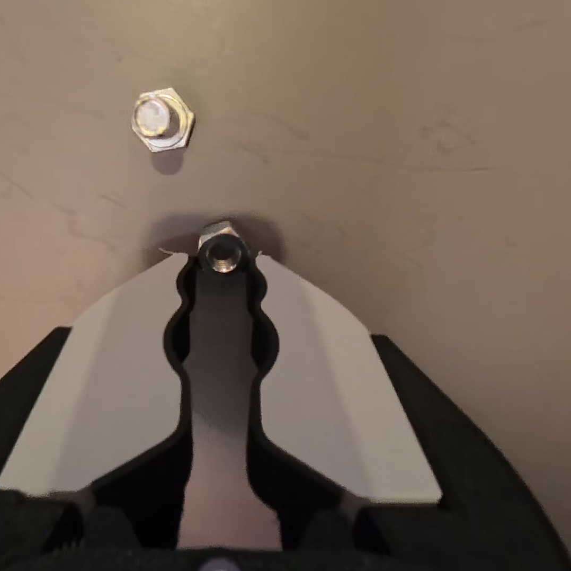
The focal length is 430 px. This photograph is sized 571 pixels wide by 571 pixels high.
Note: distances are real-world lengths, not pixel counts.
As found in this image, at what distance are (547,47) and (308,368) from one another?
12.9 centimetres

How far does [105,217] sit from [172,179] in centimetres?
2.5

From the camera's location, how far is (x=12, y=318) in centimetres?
13.7

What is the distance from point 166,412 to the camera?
0.238ft

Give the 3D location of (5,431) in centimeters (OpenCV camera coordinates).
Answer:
(-4.6, 2.4, 6.4)

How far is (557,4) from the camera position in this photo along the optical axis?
0.141m

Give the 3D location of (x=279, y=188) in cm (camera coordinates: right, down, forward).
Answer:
(-0.3, -3.2, 14.2)

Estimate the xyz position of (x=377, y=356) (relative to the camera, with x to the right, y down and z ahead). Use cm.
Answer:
(1.9, 1.5, 9.3)

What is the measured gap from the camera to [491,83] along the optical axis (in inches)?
5.69

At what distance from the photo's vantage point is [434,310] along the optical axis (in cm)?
16.7

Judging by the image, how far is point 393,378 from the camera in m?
0.088

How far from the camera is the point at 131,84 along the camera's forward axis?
0.404ft

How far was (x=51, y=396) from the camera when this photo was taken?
2.82 inches

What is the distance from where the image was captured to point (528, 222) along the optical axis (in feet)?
0.534
